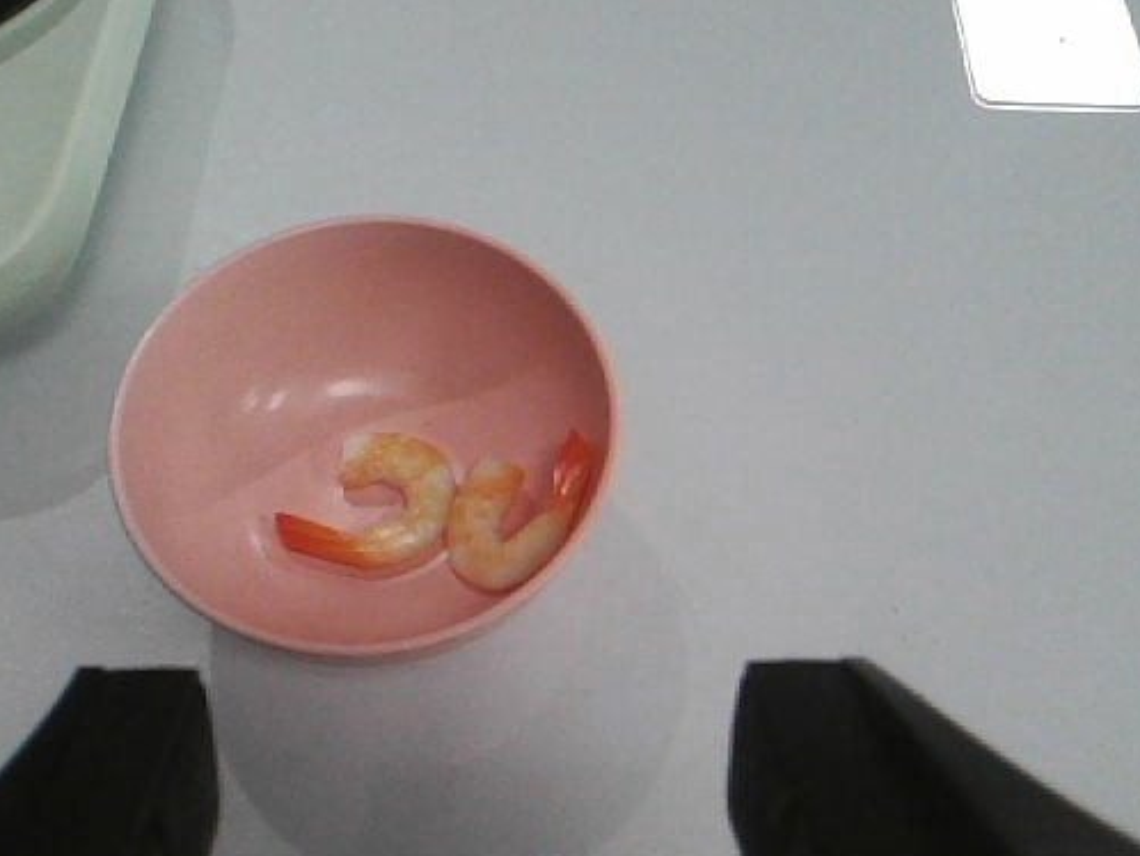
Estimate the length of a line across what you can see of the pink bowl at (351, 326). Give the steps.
Actual span: about 13.2 cm
Opposite edges: (111, 437), (614, 437)
Span in pixels = 614 - 111 = 503 px
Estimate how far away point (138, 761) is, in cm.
9.5
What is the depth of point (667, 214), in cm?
40.4
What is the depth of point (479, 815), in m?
0.304
